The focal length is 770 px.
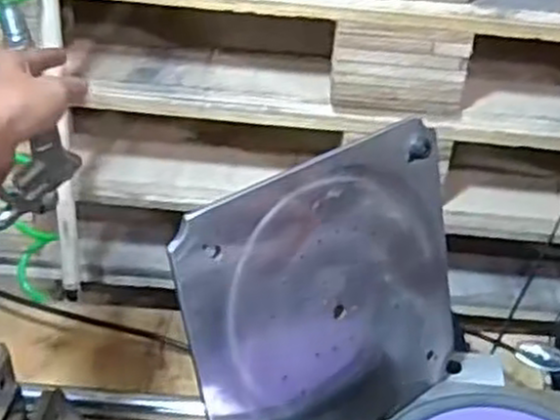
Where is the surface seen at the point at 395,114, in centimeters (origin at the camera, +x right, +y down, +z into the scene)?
(12.5, -10.3, 82.1)

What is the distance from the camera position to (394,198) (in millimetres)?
419

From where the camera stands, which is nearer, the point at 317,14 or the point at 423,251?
the point at 423,251

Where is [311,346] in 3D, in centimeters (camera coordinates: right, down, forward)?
(1.7, 7.1, 40.5)

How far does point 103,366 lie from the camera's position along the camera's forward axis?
790mm

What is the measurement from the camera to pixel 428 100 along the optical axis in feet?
2.651

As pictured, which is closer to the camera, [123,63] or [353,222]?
[353,222]

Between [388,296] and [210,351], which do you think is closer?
[210,351]

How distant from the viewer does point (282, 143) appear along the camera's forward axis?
1.025m

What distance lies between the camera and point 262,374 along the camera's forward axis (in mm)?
386

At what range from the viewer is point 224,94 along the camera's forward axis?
32.20 inches

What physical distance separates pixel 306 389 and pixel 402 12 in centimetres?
46.5

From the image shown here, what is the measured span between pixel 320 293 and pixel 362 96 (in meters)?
0.447

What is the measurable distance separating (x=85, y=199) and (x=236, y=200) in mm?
580

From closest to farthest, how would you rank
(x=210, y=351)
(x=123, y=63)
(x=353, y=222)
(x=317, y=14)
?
(x=210, y=351), (x=353, y=222), (x=317, y=14), (x=123, y=63)

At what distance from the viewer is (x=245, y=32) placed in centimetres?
100.4

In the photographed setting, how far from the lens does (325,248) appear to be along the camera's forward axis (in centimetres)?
40.0

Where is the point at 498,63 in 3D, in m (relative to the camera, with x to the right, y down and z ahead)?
(0.268, -0.180, 0.922)

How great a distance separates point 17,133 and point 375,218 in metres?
0.221

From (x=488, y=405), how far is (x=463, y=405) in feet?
0.047

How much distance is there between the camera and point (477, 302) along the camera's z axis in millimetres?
1082

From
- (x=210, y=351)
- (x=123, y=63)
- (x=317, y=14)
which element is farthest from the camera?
(x=123, y=63)

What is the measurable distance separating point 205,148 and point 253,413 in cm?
65.0
